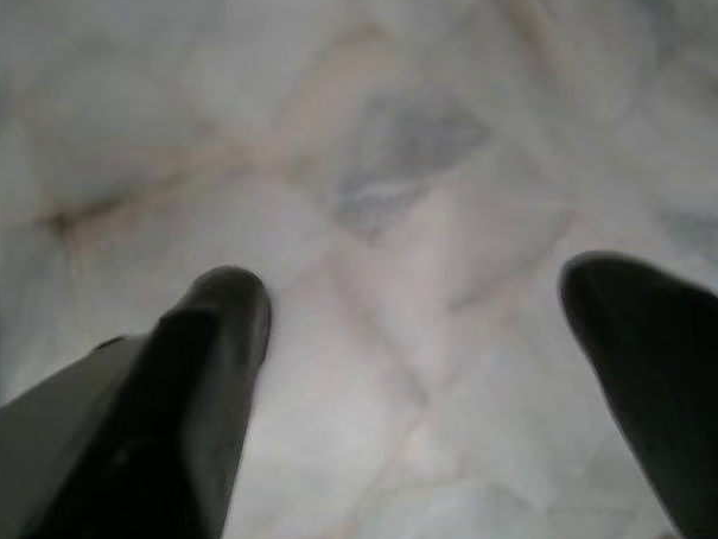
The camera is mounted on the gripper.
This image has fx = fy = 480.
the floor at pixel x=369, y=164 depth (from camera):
0.659 m.
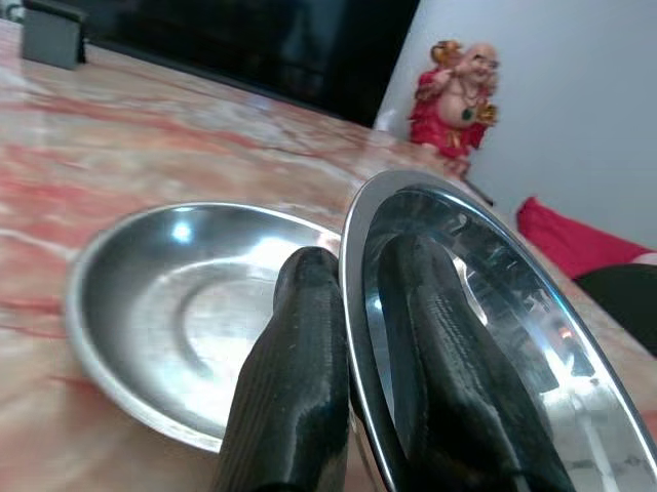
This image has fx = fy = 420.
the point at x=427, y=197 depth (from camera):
0.146 m.
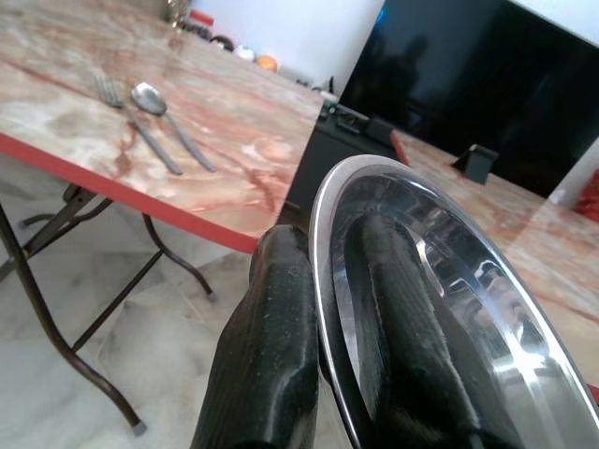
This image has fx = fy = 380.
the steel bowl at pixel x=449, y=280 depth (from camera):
0.189 m.
